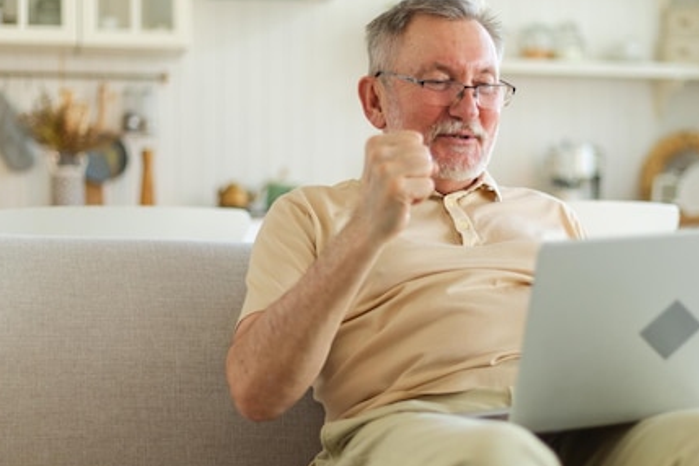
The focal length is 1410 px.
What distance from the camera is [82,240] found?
230 cm

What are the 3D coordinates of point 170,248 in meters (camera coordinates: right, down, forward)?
(-0.29, 0.03, 2.31)

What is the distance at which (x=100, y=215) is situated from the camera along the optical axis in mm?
2892

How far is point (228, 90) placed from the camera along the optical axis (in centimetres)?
527

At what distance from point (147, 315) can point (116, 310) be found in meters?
0.05

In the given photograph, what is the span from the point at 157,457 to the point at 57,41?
306 centimetres

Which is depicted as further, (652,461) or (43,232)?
(43,232)

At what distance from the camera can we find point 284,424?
2.22 meters

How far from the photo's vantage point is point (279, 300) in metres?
1.76

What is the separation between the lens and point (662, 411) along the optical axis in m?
1.67

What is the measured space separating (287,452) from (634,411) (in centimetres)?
71

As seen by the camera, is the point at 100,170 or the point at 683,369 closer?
the point at 683,369

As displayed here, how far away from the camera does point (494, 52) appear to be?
218 cm

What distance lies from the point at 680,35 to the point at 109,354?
3797 millimetres

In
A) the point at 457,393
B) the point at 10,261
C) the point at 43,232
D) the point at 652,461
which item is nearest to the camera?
the point at 652,461

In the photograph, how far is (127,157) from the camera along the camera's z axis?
521 cm

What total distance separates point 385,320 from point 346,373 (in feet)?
0.30

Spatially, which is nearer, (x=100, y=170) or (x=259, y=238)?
(x=259, y=238)

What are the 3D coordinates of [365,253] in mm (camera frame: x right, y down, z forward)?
(19, 24, 1658)

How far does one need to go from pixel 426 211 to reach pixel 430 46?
0.83ft

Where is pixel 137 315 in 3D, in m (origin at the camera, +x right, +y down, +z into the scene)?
(-0.33, 0.13, 2.23)

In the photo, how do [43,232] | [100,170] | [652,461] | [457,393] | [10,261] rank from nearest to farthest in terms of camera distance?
[652,461] → [457,393] → [10,261] → [43,232] → [100,170]

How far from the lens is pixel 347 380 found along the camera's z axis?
192 centimetres
